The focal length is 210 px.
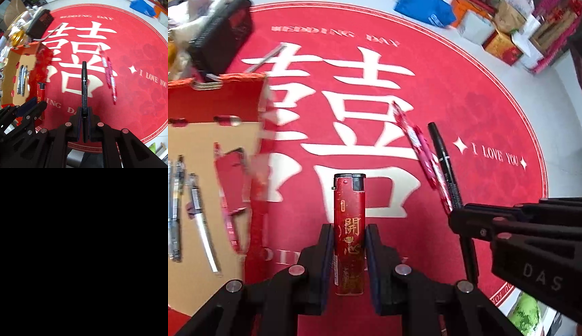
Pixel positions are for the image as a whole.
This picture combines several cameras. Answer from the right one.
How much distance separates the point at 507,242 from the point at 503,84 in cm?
52.4

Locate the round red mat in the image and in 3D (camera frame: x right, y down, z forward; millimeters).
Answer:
(471, 90), at (202, -158, 373)

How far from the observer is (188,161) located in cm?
18.7

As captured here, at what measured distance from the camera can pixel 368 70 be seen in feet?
1.014

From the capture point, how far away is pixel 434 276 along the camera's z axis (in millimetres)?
237

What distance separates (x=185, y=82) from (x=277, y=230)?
0.200 metres

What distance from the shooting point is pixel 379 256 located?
0.087 meters

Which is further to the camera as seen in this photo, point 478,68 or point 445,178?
point 478,68

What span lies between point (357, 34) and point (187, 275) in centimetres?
47.3

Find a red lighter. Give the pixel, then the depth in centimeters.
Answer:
[349, 218], 11.4 centimeters

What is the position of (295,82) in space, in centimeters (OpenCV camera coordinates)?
(-11.2, -12.5, 26.7)

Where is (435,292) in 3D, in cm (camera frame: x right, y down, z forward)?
(2.6, 4.8, 6.9)

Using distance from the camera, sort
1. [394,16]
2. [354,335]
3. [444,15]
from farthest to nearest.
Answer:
1. [444,15]
2. [394,16]
3. [354,335]

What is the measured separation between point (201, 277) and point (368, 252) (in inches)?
8.67

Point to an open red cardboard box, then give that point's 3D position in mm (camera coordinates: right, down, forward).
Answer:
[195, 137], at (-238, -46, 199)

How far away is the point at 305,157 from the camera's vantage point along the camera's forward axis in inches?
9.38

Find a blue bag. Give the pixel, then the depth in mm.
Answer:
(424, 7), 1048 mm

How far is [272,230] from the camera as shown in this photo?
202 millimetres

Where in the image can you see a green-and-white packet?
[526, 316]

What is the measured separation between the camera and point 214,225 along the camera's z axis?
7.01 inches

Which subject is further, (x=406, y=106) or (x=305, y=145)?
(x=406, y=106)

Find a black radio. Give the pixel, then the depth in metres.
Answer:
(222, 37), 0.193 metres

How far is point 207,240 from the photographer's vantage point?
6.48 inches
